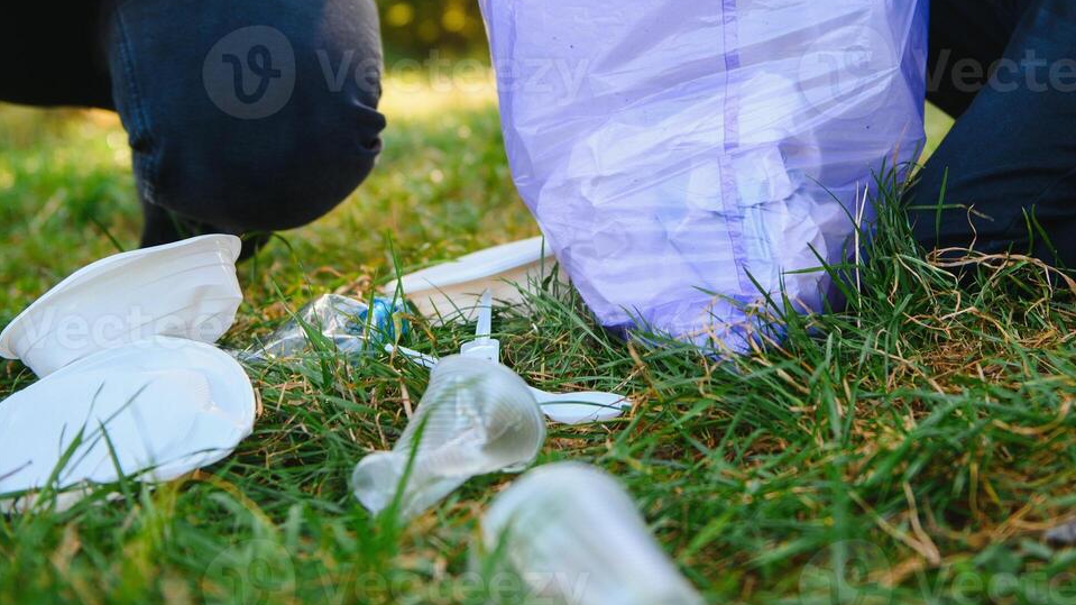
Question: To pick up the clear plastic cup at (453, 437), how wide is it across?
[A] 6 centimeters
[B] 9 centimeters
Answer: A

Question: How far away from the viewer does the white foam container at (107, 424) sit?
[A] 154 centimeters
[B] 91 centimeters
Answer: B

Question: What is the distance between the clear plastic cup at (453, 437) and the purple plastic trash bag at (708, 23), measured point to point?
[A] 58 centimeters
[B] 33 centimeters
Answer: B

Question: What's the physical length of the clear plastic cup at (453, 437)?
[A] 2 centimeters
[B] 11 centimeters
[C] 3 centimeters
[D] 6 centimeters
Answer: B

